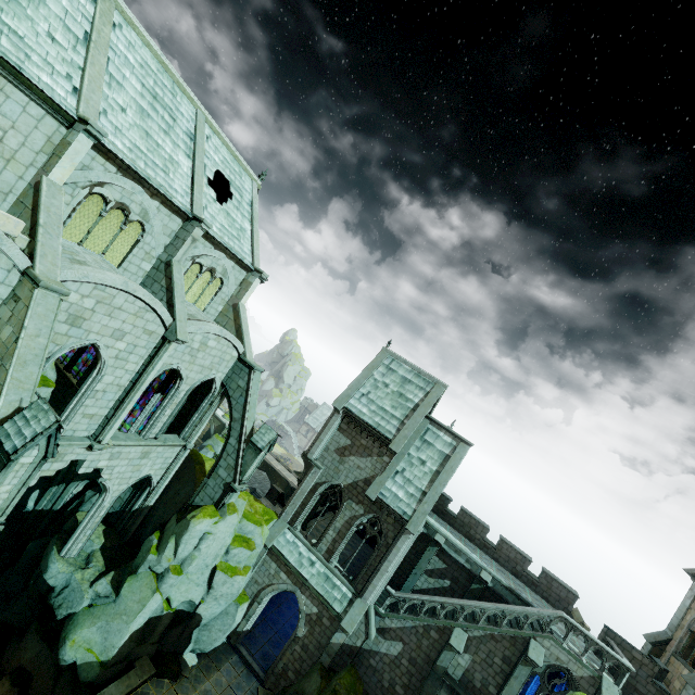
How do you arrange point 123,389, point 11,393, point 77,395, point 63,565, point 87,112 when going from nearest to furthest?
1. point 11,393
2. point 87,112
3. point 77,395
4. point 123,389
5. point 63,565

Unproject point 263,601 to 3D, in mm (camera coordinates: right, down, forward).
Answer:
(-5347, 16110, 22078)

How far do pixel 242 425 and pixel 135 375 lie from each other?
21.2 feet

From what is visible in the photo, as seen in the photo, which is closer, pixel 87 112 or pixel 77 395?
pixel 87 112

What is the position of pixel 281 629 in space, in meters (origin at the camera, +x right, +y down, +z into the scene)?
(-4.78, 20.51, 25.30)

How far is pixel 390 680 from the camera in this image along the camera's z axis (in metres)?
20.2

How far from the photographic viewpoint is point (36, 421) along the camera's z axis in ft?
30.5

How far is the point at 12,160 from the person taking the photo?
12.0m

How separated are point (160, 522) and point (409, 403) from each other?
17371 mm

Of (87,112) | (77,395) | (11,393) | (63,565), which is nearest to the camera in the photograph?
(11,393)

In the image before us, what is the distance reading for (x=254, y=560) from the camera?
2111 centimetres

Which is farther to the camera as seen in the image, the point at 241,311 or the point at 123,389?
the point at 241,311

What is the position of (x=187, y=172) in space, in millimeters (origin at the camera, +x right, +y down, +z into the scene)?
(-8527, -9337, 18500)

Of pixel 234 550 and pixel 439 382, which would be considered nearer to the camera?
pixel 234 550

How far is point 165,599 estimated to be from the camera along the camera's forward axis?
59.4 ft

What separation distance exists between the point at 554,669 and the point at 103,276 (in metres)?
28.4

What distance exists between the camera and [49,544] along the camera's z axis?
19375 mm

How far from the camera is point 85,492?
23422 millimetres

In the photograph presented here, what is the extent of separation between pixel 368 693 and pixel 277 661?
5.64m

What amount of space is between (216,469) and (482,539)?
19797mm

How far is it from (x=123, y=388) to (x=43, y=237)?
24.1 ft

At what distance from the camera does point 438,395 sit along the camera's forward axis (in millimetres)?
24203

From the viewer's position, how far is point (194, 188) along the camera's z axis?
18375mm
